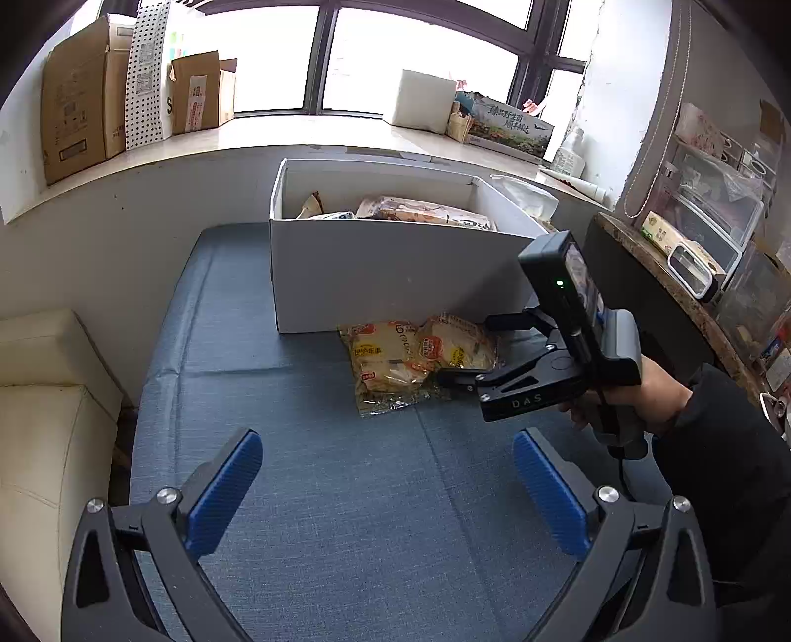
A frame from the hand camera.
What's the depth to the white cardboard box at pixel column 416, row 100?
24.7 inches or so.

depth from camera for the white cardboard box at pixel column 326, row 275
It's roughly 9.8 inches from the lens.

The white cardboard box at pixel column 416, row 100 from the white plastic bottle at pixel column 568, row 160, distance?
Around 18.1 inches, point to point.

